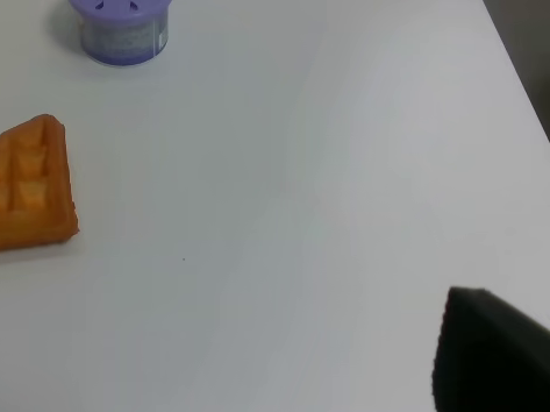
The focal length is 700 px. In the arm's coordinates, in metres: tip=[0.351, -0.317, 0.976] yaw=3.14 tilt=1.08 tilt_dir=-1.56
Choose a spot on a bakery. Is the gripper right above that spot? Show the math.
Bakery: at (5, 192)
Going straight down, the gripper lands: below the image
Gap right in the image ≈ -0.108 m
Gap up in the image ≈ 0.196 m
Image right, in the arm's axes = (cos(yaw), sin(yaw)) = (cos(3.14), sin(3.14)) = (-1.000, 0.002)
Image up, in the arm's axes = (-sin(yaw), cos(yaw)) = (-0.002, -1.000)
Move = gap right × image right + gap up × image up = -0.108 × (-1.000, 0.002) + 0.196 × (-0.002, -1.000) = (0.108, -0.196) m
Goal = tip + move = (0.351, -0.317) + (0.108, -0.196) = (0.459, -0.513) m
Length of the move = √(0.108² + (-0.196)²) = 0.224 m
Lined up (within 0.02 m)? 0.224 ≥ 0.02, so no
